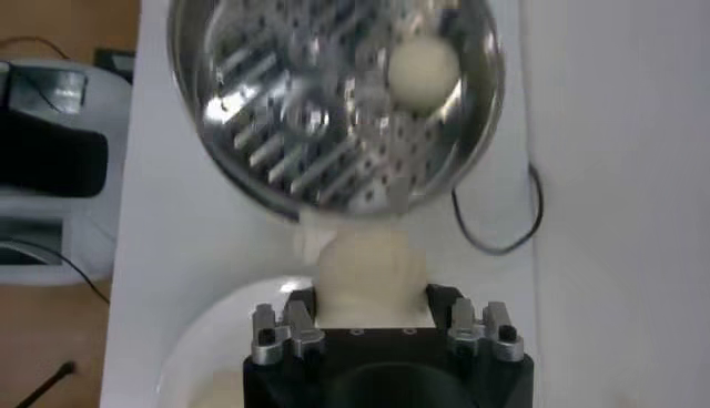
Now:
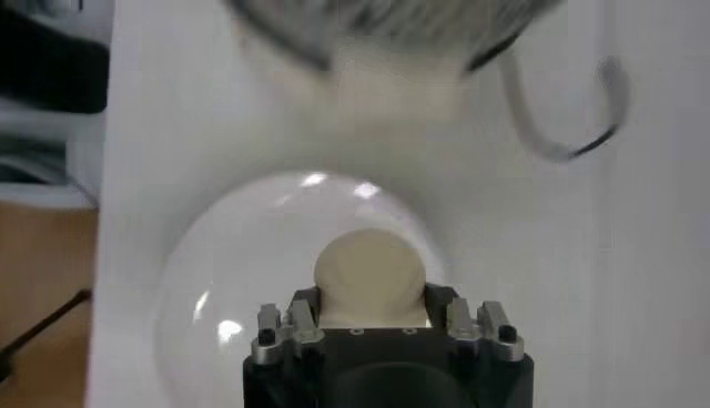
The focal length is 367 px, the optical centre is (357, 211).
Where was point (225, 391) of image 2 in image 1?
out of view
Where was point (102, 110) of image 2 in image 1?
[99, 193]
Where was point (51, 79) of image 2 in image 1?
[54, 170]
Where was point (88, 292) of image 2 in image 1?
[73, 366]
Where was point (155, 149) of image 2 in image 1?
[158, 260]
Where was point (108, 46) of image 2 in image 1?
[106, 136]
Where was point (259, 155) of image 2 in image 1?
[245, 262]
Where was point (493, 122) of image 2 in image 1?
[439, 223]
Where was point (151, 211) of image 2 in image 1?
[153, 314]
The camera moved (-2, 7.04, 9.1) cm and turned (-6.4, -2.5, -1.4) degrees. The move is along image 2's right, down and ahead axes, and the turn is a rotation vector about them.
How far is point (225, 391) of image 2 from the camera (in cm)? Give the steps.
Same point in image 1: out of view, so can't triangulate
Depth by eye ≈ 38.6 cm
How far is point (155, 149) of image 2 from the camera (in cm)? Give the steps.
Same point in image 1: (158, 260)
Lens distortion: small
Corrected for the turn = (158, 260) rotated by (6.4, 2.5, 1.4) degrees = (179, 214)
Parallax in y = 214 − 149 = 65 px
Pixels from centre = 214 − 211 = 3 px
Depth = (focal length × move down − pixels from centre × move ahead) ÷ parallax = (367 × 7.04 − 3 × 9.1) ÷ 65 = (2583.68 − 27.3) ÷ 65 = 2556.38 ÷ 65 = 39.3 cm
